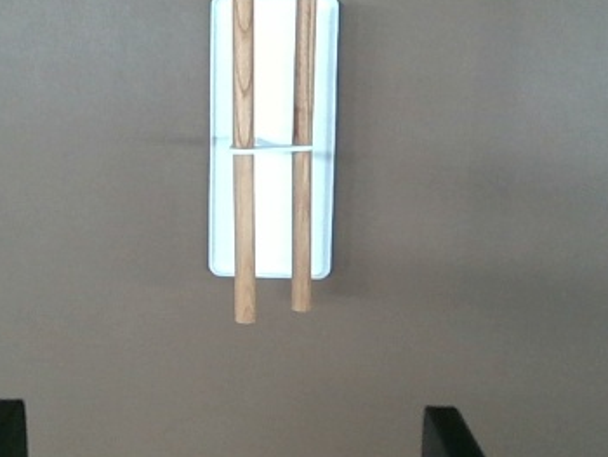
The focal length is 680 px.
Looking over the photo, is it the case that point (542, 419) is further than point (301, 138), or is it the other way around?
point (542, 419)

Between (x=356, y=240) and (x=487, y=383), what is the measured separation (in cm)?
17.6

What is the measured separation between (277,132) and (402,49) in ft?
0.415

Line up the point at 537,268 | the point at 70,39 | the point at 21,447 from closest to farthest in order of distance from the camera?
1. the point at 21,447
2. the point at 70,39
3. the point at 537,268

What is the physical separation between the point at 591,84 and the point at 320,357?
332 mm

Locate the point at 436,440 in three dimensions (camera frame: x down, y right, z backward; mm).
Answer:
(43, 27, -142)

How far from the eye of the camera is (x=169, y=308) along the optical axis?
60.6cm

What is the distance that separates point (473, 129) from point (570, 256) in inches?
5.56

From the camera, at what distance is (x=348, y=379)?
2.037 ft

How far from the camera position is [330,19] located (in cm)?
55.2

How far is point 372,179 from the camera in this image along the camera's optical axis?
586 mm

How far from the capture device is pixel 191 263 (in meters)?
0.598

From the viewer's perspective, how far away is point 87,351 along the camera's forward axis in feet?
2.011

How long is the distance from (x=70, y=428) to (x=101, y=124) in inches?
11.23

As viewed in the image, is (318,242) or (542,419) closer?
(318,242)

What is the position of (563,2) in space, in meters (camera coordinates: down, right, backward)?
(-0.188, 0.215, -0.560)

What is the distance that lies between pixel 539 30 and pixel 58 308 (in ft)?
1.590

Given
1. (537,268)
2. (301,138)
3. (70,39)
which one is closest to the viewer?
(301,138)

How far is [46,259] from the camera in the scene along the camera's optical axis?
0.596m

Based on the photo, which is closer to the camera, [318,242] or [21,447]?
[21,447]

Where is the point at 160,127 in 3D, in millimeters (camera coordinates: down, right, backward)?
(-88, -125, -575)

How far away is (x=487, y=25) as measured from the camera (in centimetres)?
56.2

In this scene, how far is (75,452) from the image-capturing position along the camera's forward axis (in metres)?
0.631
